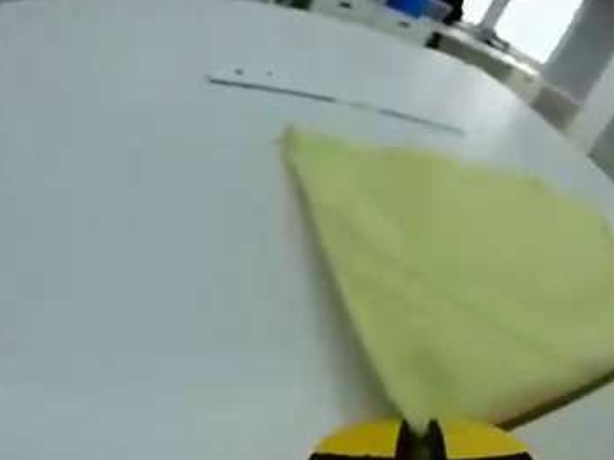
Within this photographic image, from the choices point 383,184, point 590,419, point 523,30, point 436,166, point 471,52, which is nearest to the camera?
point 590,419

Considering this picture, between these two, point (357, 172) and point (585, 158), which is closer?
point (357, 172)

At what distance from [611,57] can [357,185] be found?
4.30 metres

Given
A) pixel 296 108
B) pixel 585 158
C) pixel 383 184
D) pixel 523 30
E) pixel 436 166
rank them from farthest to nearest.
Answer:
pixel 523 30
pixel 585 158
pixel 296 108
pixel 436 166
pixel 383 184

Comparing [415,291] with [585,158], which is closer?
[415,291]

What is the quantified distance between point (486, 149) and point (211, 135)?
0.976 ft

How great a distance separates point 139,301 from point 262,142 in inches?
5.77

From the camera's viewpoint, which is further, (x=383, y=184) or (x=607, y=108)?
(x=607, y=108)

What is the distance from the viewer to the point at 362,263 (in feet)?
0.55

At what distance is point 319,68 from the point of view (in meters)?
0.42

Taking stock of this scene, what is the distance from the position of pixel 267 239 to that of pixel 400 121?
9.30 inches

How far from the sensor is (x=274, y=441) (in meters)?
0.11

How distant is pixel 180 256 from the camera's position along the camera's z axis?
160mm

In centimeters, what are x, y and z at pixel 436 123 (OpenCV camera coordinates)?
(14.0, -12.3, 38.5)

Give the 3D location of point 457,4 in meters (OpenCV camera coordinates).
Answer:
(1.574, -2.805, 3.597)

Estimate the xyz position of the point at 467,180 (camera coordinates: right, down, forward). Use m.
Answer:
(0.122, -0.040, 0.263)

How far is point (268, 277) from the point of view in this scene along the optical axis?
16.3 cm

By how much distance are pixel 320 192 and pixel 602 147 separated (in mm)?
5231

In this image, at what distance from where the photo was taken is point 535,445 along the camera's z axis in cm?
11.5

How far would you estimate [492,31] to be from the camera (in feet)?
12.41

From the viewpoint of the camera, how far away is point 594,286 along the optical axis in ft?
0.69

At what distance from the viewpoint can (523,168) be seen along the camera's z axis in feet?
1.21

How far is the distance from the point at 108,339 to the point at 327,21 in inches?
31.42
